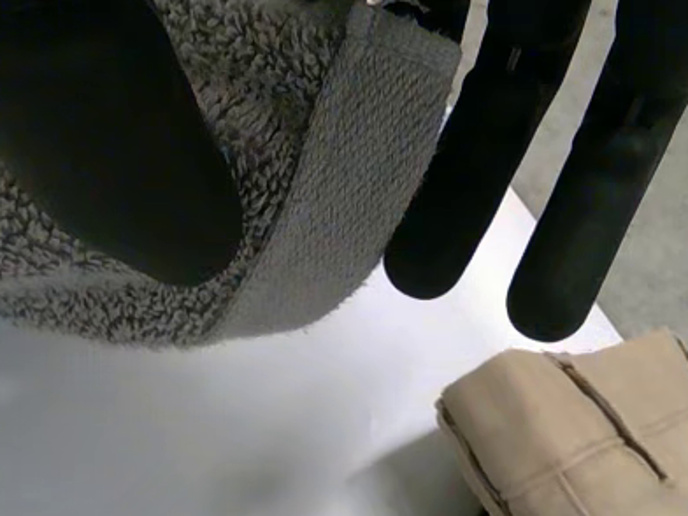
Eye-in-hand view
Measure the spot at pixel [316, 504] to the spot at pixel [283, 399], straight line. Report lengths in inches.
about 1.7 in
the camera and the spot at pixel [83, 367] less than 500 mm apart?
yes
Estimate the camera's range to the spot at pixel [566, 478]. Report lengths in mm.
about 190 mm
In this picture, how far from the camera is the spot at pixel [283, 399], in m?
about 0.263 m
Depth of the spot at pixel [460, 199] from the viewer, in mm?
about 129 mm
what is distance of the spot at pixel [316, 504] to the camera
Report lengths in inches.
about 9.6 in
